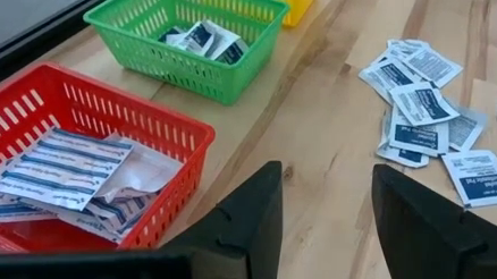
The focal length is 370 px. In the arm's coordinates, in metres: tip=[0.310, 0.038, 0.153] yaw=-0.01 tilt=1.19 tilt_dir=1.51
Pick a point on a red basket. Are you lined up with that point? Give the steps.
Red basket: pixel (57, 170)
Spot straight below the gripper: below the image
Offset right in the image ≈ -0.153 m
Offset up in the image ≈ 0.081 m
Image right, in the arm's axes = (cos(yaw), sin(yaw)) = (cos(-0.01), sin(-0.01)) = (1.000, -0.010)
Image up, in the arm's axes = (-sin(yaw), cos(yaw)) = (0.010, 1.000)
Move = offset right * image right + offset up * image up = -0.153 * (1.000, -0.010) + 0.081 * (0.010, 1.000) = (-0.152, 0.083) m
Target = tip + move = (0.310, 0.038) + (-0.152, 0.083) = (0.158, 0.121) m
Length of the move = sqrt((-0.152)^2 + 0.083^2) = 0.173 m
Lined up (within 0.02 m)? 0.173 >= 0.02, so no
